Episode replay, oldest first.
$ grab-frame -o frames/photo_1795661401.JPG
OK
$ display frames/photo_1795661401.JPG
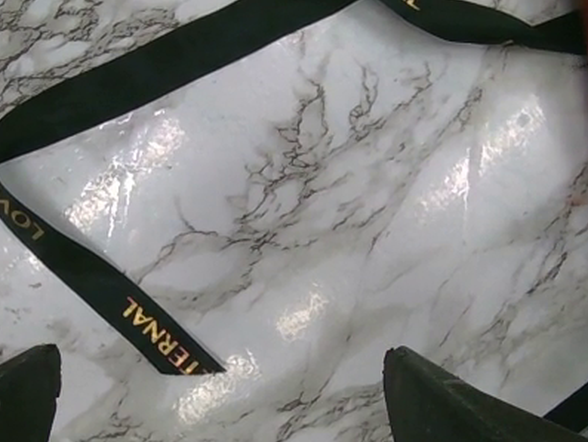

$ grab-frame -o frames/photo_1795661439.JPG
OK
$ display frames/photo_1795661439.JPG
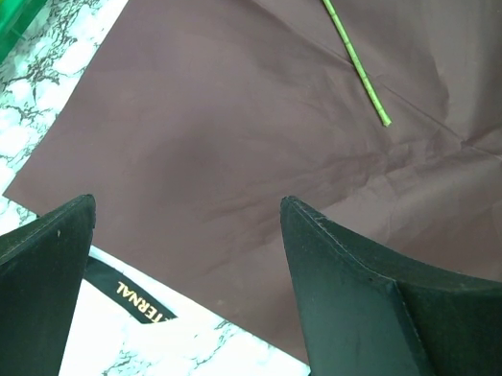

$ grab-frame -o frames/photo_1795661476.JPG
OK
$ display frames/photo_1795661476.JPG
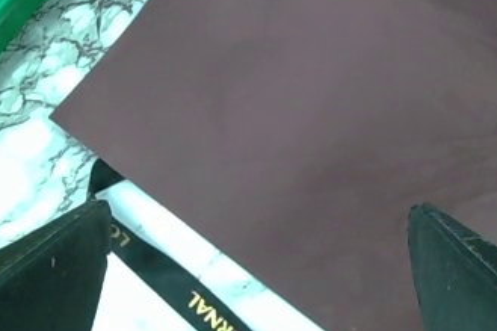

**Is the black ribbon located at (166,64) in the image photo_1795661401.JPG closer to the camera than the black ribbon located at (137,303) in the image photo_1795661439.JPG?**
Yep.

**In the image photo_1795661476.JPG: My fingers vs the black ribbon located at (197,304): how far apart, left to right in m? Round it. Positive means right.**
-0.05

